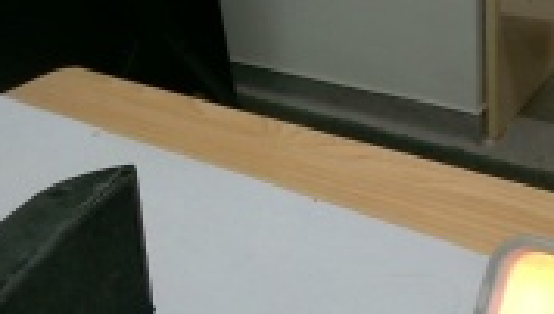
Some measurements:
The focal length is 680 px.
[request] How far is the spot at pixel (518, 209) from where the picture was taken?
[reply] The spot at pixel (518, 209) sits about 40.6 cm away.
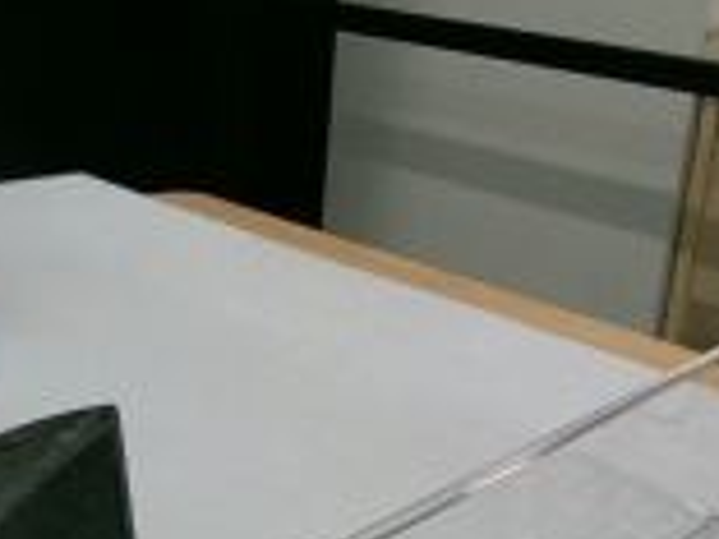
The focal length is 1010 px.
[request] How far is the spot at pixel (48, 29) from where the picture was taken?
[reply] The spot at pixel (48, 29) sits about 160.9 cm away.
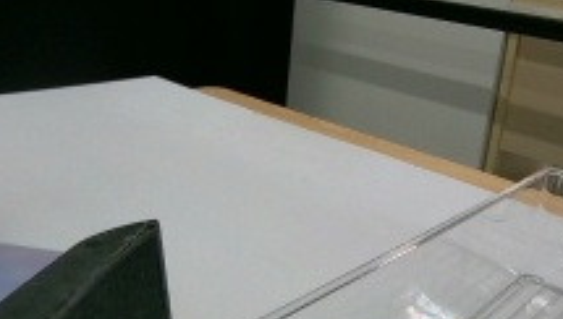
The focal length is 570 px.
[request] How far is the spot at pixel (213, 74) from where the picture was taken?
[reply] The spot at pixel (213, 74) sits about 180.9 cm away.
